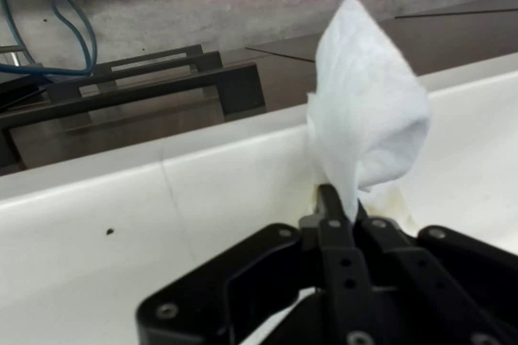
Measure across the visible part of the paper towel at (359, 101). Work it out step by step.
Physical size: about 5.0 cm
Endpoints: (308, 137), (410, 68)
Apparent size = sqrt((410 - 308)^2 + (137 - 68)^2) = 123 px
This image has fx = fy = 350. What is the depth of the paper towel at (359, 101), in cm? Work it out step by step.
Depth = focal length * physical size / apparent size = 350 * 5.0 / 123 = 14.2 cm
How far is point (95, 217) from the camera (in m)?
0.16
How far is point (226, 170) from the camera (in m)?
0.17
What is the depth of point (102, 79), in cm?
45.1
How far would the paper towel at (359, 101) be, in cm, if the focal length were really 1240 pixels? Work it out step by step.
Depth = focal length * physical size / apparent size = 1240 * 5.0 / 123 = 50.4 cm
